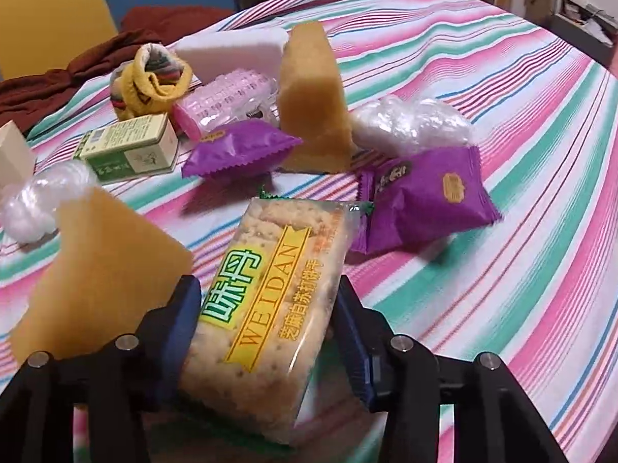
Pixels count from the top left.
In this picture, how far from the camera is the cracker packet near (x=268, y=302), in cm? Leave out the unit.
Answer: 10.3
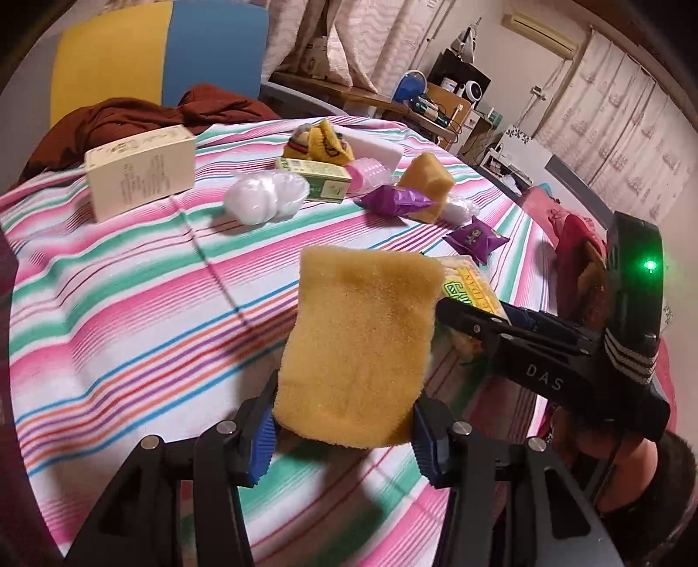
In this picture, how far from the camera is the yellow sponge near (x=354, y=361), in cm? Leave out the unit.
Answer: 9.4
